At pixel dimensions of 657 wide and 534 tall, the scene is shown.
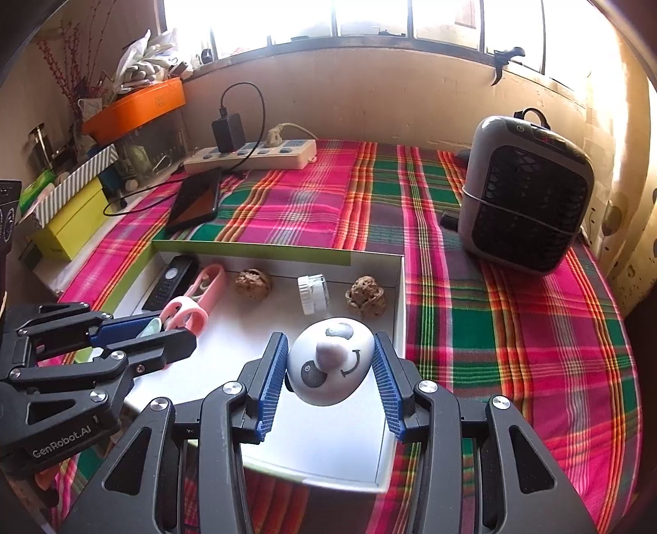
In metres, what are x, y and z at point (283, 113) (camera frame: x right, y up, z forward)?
(-0.089, 0.340, 0.445)

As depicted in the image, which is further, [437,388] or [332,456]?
[332,456]

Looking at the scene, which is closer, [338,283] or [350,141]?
[338,283]

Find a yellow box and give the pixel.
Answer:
[70, 222]

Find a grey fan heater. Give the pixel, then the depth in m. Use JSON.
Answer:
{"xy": [526, 193], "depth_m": 0.141}

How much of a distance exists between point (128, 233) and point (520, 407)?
1.623 feet

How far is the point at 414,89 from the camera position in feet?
1.154

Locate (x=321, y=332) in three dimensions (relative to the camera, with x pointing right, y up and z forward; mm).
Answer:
(-2, -26, 113)

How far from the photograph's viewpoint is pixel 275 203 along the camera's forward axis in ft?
0.956

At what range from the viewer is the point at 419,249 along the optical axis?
8.78 inches

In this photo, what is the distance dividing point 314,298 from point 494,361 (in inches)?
5.40

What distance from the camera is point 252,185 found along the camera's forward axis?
32.9 centimetres

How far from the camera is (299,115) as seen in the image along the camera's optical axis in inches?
17.46

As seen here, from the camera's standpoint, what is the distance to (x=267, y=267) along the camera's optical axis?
20.3 cm

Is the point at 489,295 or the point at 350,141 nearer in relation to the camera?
the point at 489,295

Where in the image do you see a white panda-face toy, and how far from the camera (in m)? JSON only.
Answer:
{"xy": [331, 362], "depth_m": 0.099}

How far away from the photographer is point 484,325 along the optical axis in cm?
16.4

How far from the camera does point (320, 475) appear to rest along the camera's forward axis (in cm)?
10.8

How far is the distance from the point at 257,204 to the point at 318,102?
0.290 meters

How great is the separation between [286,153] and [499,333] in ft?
1.159
